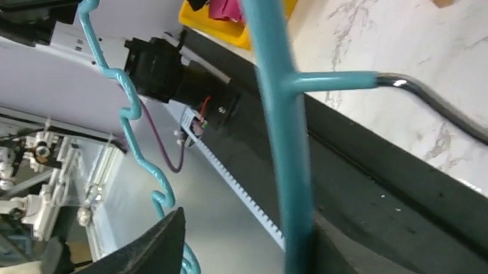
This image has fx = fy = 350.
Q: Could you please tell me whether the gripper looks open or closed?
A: It looks open.
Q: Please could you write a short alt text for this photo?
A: A tilted, close-up view of teal rods or hooks in front of a cluttered room.
Q: What's the distance from the claw tips to the teal bar at (x=271, y=61)?
A: 3.1 inches
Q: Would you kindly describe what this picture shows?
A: The picture shows a blurry teal bar with a branch ending in a dark, curved part, beside a wavy teal piece, with dark gripper fingers at the bottom edge, a pale marbled surface at the upper right, and a yellow container with something pink in it near the top.
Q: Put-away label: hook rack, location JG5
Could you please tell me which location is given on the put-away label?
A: JG5
